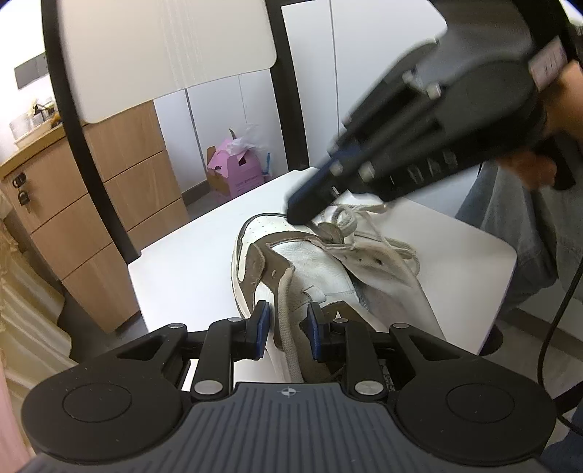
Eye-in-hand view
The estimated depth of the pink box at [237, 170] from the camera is eighty-three centimetres.
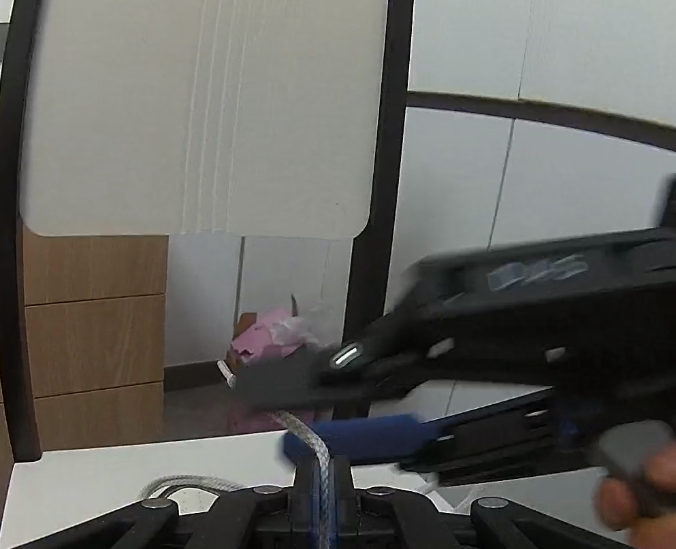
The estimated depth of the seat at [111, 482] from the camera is thirty-four centimetres.
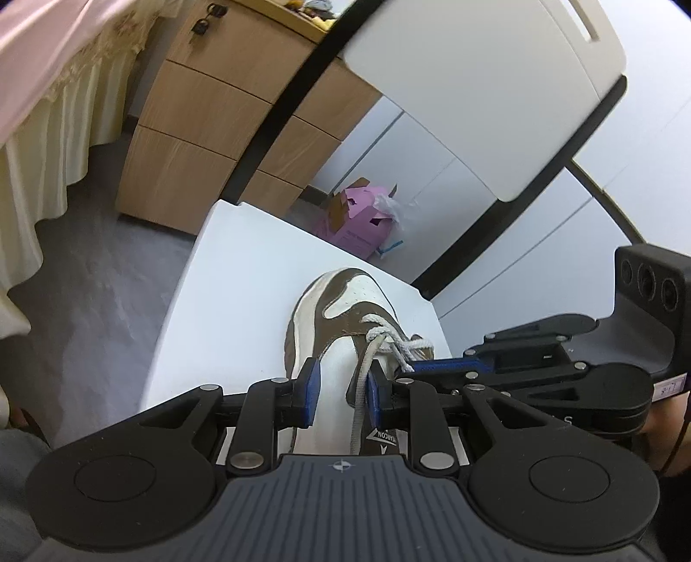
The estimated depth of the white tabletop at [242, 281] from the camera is twenty-seven centimetres.
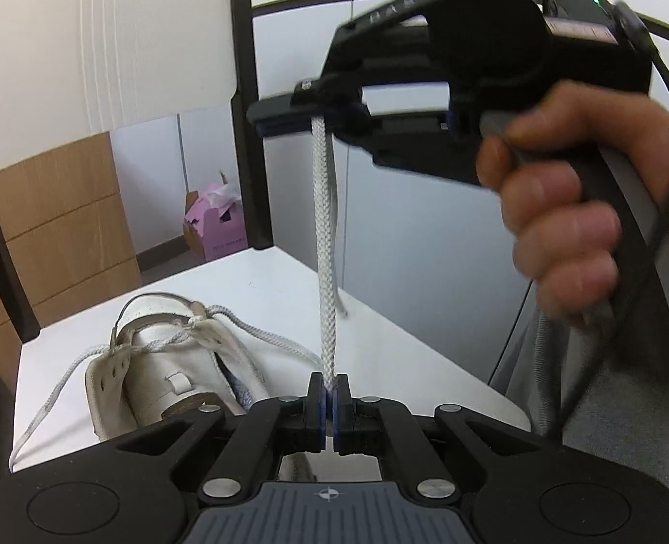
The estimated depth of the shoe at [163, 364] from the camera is nineteen centimetres.
